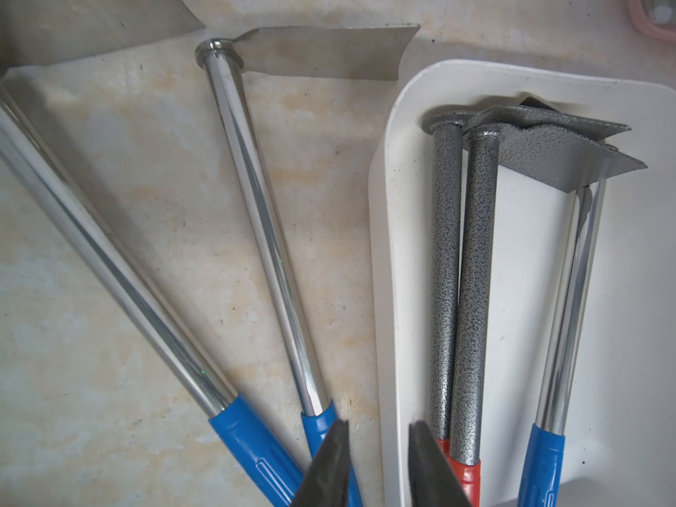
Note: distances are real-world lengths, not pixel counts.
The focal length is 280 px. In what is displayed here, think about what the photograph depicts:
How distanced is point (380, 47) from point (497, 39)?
0.131 metres

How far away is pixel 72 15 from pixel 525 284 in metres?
0.360

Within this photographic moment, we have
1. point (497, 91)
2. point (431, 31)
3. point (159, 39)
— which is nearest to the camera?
point (497, 91)

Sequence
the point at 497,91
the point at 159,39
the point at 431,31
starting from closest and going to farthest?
the point at 497,91 → the point at 159,39 → the point at 431,31

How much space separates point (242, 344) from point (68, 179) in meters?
0.141

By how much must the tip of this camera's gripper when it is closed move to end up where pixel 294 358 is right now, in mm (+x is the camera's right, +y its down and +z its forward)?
(-40, 16, 109)

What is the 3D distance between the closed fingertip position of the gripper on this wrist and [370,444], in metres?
0.172

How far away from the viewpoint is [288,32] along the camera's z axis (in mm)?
179

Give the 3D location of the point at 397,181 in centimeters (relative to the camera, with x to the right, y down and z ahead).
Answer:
(5.1, -5.6, 23.4)

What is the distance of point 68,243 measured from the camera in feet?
0.667

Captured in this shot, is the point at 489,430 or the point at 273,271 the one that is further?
the point at 489,430

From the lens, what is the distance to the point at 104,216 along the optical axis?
0.206 m

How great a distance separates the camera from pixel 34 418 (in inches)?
7.97

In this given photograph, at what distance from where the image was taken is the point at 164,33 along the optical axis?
20.3 cm

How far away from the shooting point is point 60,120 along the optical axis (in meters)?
0.202

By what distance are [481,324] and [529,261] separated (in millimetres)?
97

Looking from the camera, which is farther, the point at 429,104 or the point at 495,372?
the point at 495,372

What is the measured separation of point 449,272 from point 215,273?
0.173m

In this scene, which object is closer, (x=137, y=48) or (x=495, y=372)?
(x=137, y=48)

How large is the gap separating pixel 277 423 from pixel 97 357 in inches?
5.12

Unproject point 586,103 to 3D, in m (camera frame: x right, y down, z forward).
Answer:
(0.177, -0.100, 0.187)

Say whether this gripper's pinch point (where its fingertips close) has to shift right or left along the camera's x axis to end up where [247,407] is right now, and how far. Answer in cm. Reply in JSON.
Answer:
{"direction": "left", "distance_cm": 7.3}

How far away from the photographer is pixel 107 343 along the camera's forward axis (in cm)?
20.7

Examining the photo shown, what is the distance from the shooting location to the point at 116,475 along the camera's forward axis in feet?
0.686

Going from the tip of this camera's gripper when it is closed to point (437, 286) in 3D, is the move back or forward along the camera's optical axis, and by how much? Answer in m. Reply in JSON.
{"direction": "forward", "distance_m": 0.118}

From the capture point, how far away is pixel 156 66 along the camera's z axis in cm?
20.8

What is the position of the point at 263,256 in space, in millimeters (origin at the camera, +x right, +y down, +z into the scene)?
(-49, 2, 199)
